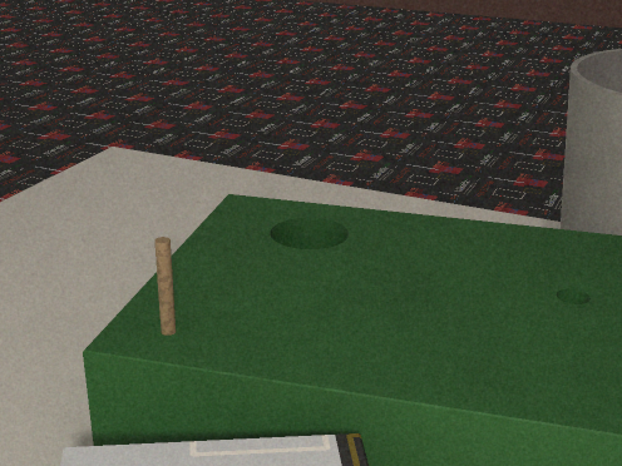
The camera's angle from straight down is 66 degrees.
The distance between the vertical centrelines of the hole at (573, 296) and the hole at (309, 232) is 11 centimeters.
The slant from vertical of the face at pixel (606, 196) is 5 degrees.
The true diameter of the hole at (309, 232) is 3 centimeters.
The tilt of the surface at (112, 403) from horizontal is 90 degrees.
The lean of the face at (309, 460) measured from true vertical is 90 degrees.
